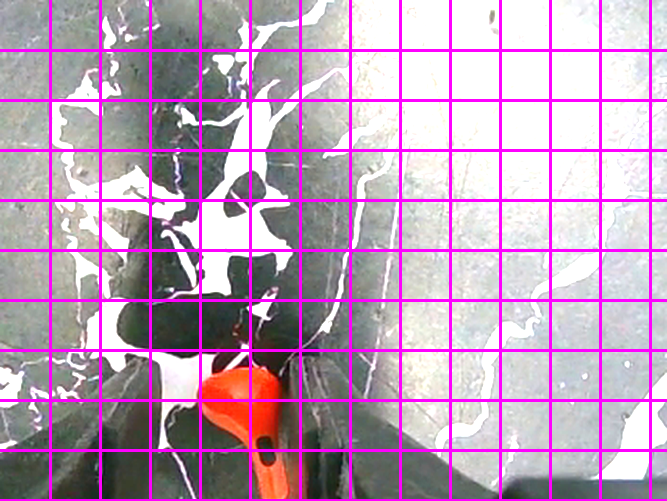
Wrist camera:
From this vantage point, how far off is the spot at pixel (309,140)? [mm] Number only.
138
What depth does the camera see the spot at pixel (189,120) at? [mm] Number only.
135
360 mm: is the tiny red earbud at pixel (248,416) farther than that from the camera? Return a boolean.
False
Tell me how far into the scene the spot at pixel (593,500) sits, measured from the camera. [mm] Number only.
35
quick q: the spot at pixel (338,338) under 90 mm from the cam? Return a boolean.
False
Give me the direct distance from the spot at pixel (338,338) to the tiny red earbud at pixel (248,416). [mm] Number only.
23
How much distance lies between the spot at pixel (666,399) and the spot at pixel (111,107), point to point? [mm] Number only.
124
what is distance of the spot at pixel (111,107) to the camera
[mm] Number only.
134
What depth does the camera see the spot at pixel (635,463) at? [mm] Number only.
163
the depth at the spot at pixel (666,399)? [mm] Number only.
159
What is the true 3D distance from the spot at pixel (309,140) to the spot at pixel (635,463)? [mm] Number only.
98
